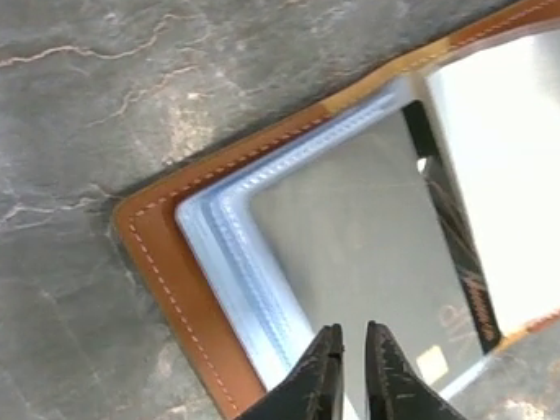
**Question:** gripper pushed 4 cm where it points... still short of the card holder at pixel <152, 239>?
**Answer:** no

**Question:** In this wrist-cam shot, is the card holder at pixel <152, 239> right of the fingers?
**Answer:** no

